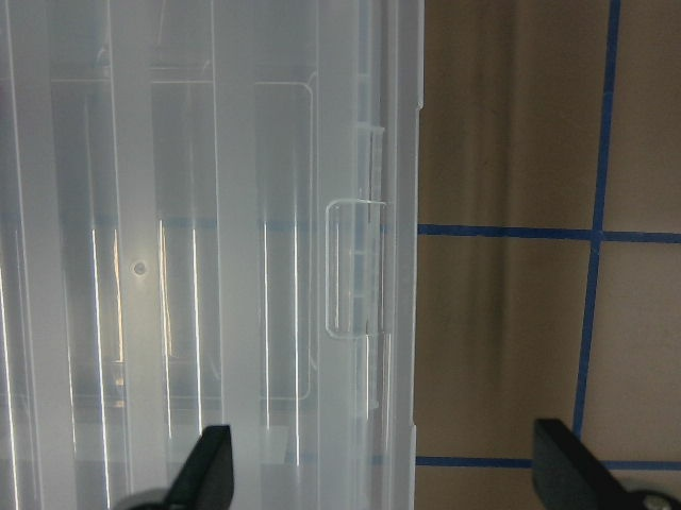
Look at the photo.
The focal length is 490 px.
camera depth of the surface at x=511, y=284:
48.8 centimeters
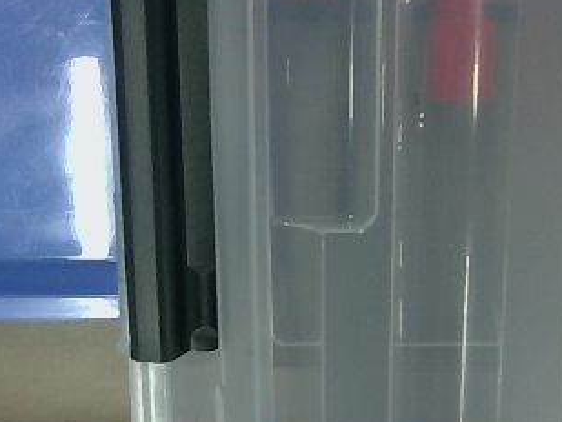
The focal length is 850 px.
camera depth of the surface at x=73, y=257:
46.3 centimeters
